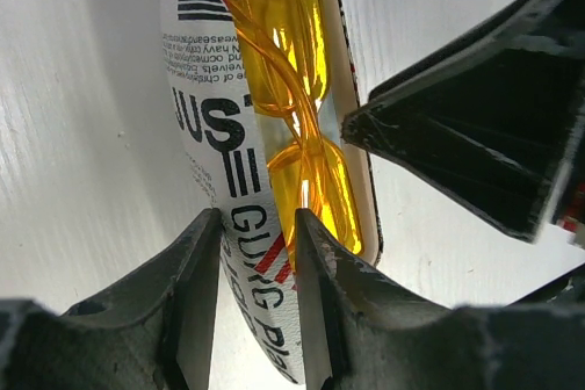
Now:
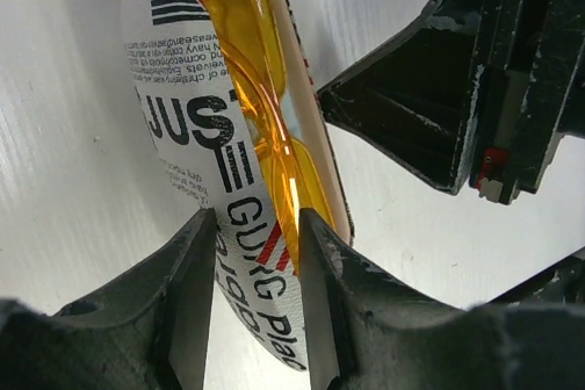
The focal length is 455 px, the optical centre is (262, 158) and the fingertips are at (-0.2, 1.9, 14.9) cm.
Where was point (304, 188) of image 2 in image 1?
[331, 194]
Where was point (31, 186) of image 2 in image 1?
[54, 181]
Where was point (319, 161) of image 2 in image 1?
[353, 167]
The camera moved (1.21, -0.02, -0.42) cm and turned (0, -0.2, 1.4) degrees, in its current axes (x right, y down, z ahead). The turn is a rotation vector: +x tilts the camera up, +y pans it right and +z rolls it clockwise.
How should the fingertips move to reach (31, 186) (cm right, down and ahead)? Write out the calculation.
Same point in image 1: (54, 181)
Lens distortion: small
With the camera's turn undone = (54, 181) rotated by (0, 0.2, -1.4) degrees = (57, 186)
Shift in x = 57 - 31 = 26 px
Pixels from centre = 57 - 262 = -205 px
Depth = (focal length · move right - pixels from centre · move ahead) / shift = (455 · 1.21 - (-205) · (-0.42)) / 26 = (550.55 - 86.1) / 26 = 464.45 / 26 = 17.9 cm
Right of the camera = (x - centre x) · depth / focal length = (31 - 262) · 17.9 / 455 = -9.1 cm
Down from the camera = (y - centre y) · depth / focal length = (186 - 158) · 17.9 / 455 = 1.1 cm
Offset = (right, down, depth) - fingertips = (-9.1, 1.1, 17.9) - (-0.2, 1.9, 14.9) = (-8.9, -0.8, 3.0) cm
Would the fingertips close on that exact spot? no
